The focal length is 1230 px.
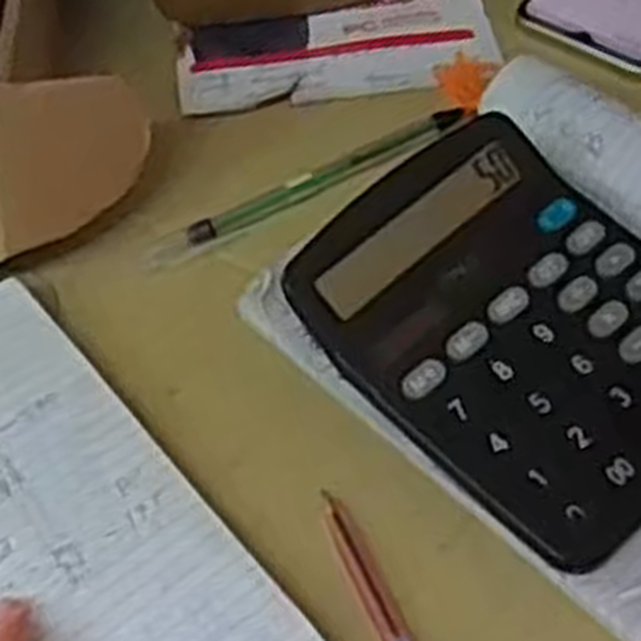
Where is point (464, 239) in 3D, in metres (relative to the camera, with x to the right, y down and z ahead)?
(0.052, -0.029, 0.444)

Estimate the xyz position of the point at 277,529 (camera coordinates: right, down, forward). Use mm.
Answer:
(-14, 68, 412)

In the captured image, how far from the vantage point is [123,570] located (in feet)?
1.310

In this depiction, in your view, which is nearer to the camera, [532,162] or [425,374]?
[425,374]

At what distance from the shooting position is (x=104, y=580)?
398 millimetres

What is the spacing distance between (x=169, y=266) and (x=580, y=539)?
0.194m

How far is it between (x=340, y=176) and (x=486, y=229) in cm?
8.6

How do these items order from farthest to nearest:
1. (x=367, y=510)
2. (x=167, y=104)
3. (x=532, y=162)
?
1. (x=167, y=104)
2. (x=532, y=162)
3. (x=367, y=510)

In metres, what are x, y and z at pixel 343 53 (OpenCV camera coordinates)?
(0.010, -0.123, 0.559)

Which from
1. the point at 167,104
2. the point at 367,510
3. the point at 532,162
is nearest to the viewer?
the point at 367,510

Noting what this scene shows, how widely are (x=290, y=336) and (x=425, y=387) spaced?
0.063 metres

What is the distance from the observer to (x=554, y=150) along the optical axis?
1.586ft

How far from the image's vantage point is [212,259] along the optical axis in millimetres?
487

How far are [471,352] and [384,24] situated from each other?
21.2cm

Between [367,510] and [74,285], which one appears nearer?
[367,510]

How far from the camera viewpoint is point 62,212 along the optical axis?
1.554ft

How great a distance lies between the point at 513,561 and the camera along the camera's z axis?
402mm

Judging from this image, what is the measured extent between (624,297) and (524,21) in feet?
0.594

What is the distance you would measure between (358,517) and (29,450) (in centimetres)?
11.3

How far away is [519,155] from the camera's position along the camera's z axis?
460 mm

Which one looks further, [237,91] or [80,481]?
[237,91]

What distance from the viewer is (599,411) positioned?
409 mm

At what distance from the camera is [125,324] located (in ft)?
1.547
